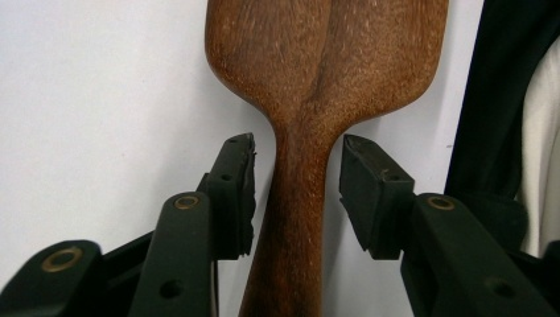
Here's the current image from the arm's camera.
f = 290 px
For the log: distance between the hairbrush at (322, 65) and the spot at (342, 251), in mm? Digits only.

72

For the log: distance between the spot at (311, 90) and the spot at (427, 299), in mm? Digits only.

64

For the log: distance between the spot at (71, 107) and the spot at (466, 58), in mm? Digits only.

186

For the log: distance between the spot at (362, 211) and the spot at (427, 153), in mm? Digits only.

56

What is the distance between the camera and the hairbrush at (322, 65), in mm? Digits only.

90

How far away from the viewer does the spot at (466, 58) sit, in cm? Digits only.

13.1

